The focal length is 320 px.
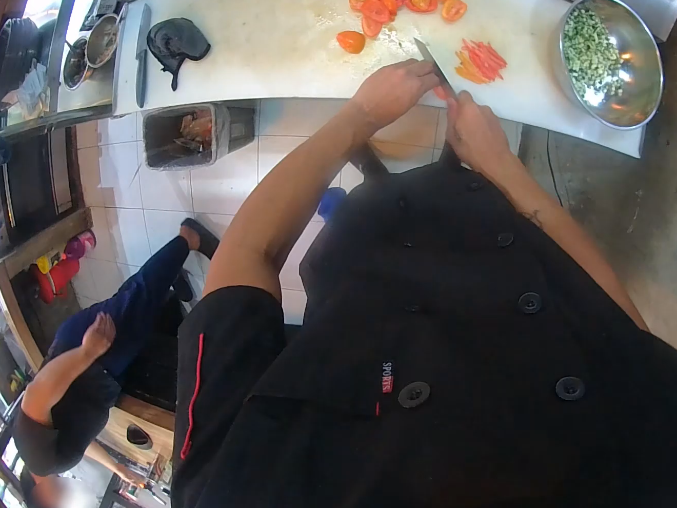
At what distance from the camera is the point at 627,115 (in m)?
0.395

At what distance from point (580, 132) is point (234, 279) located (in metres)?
0.640

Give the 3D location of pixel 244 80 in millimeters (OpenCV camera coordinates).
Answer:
(-187, -314, 505)

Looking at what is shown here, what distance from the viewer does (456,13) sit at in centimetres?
38.8

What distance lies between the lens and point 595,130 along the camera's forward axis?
0.437 meters

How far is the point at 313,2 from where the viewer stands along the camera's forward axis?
424 millimetres

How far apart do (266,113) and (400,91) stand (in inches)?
43.67

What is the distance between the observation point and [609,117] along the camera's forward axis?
414mm

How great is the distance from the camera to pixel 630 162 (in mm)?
517

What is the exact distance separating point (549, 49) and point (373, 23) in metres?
0.326

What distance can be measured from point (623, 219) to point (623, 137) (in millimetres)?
254

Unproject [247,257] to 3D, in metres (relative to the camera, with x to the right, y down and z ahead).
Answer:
(-0.093, 0.004, 0.311)

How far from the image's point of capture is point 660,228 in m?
0.424

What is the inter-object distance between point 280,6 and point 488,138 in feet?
1.427

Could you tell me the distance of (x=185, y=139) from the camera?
46.45 inches

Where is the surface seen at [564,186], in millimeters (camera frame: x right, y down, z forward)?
(746, -230, 842)

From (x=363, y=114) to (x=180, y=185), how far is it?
1.430 metres

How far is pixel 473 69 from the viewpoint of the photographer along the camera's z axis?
0.428m
